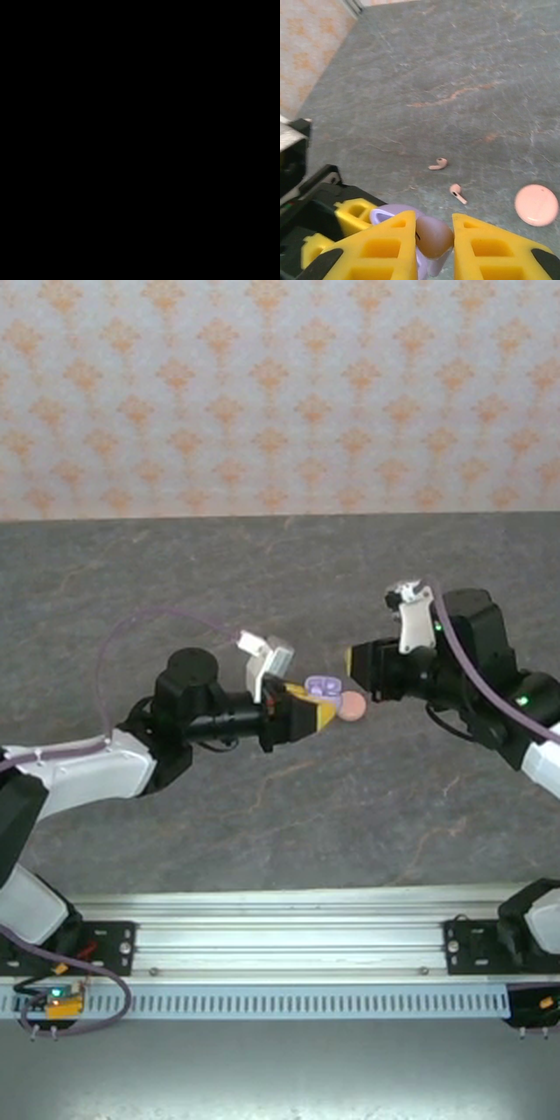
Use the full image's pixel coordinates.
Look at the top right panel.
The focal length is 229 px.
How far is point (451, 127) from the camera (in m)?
0.394
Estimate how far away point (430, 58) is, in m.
0.492
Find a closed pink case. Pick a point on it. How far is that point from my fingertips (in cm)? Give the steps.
Where the fingertips would meet: at (437, 223), depth: about 9.3 cm
Closed pink case: at (536, 205), depth: about 27.1 cm
Ahead = object depth - fingertip depth = 27.1 - 9.3 = 17.8 cm
Right of the fingertips: about 12.0 cm
Down from the fingertips: about 4.5 cm
Distance = sqrt(ahead^2 + right^2 + down^2) = sqrt(17.8^2 + 12.0^2 + 4.5^2) = 21.9 cm
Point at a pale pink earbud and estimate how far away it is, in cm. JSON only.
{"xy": [442, 164], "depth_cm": 36.1}
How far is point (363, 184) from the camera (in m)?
0.422
